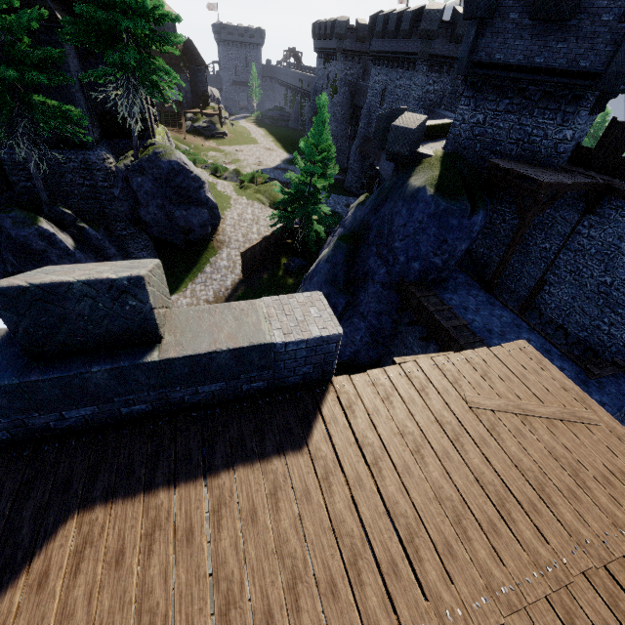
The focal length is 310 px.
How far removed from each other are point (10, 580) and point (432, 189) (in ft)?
52.8

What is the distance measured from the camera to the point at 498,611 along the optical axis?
2.95m

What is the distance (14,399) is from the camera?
3.35 m

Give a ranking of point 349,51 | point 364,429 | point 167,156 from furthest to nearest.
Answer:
point 349,51
point 167,156
point 364,429

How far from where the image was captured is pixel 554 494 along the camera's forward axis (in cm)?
384

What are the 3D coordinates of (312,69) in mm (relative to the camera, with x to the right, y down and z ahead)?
(109, -54262, 69875)

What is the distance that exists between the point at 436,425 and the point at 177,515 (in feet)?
11.2

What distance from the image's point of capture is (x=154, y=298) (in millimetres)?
3602

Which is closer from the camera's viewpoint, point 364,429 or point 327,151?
point 364,429

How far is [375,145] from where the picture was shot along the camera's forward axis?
1972cm

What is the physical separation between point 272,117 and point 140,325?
8319cm

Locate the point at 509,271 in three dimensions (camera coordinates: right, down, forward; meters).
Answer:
(10.92, -2.25, 17.34)

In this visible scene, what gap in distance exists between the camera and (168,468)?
3.68 meters

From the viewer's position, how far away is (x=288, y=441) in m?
4.05

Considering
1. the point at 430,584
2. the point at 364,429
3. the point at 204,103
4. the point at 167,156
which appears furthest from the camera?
the point at 204,103

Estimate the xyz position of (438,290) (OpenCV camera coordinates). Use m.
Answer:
(5.89, -1.02, 14.55)

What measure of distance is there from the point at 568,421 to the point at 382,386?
9.17 ft

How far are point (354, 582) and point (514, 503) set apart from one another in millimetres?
2132

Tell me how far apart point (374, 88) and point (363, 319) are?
31.3 metres

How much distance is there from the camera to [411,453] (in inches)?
161

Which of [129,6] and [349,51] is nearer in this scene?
[129,6]

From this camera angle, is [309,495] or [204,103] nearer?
[309,495]

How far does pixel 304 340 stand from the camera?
4160 mm
